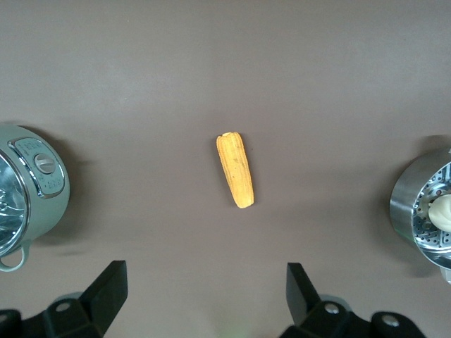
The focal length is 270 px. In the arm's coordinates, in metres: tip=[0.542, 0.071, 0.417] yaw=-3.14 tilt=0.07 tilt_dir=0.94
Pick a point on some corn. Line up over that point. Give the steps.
Corn: pixel (229, 144)
Where the gripper would land: (227, 168)
Offset right in the image ~ 0.005 m
Offset up in the image ~ 0.048 m
Image right, in the arm's axes = (cos(yaw), sin(yaw)) = (cos(-3.14), sin(-3.14)) = (-1.000, -0.002)
Image up, in the arm's axes = (-sin(yaw), cos(yaw)) = (0.002, -1.000)
Move = offset right * image right + offset up * image up = 0.005 * (-1.000, -0.002) + 0.048 * (0.002, -1.000) = (-0.005, -0.048) m
New position = tip + move = (0.542, 0.071) + (-0.005, -0.048) = (0.537, 0.023) m
Distance to move = sqrt((-0.005)**2 + (-0.048)**2) = 0.048 m
Lined up to begin with (within 0.02 m)? 0.048 >= 0.02, so no
